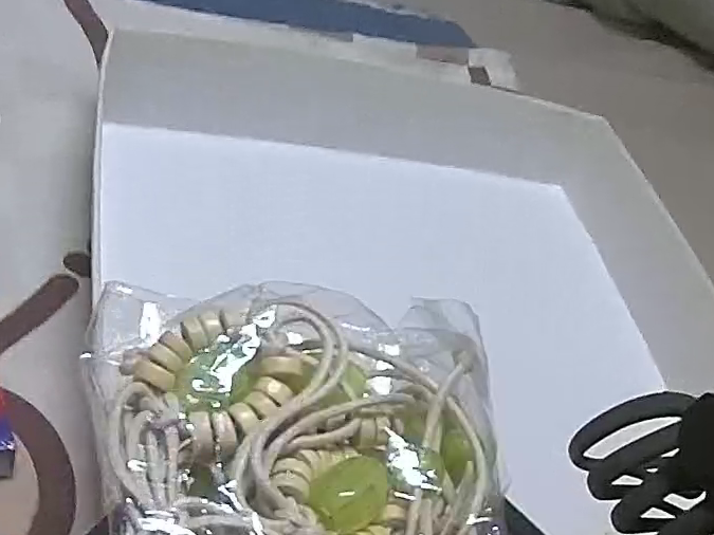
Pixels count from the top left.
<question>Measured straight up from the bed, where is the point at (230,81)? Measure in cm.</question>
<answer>3.2 cm</answer>
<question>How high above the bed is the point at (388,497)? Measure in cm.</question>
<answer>11.0 cm</answer>
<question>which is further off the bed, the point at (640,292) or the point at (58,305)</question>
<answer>the point at (640,292)</answer>
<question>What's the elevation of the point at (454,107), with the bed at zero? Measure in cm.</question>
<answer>4.1 cm</answer>
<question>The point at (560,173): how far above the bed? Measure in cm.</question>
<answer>2.0 cm</answer>
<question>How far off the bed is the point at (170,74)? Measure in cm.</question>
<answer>3.1 cm</answer>
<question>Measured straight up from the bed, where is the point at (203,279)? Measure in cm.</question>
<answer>0.0 cm</answer>
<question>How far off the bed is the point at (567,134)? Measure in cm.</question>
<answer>4.4 cm</answer>
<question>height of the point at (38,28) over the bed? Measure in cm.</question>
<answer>1.8 cm</answer>
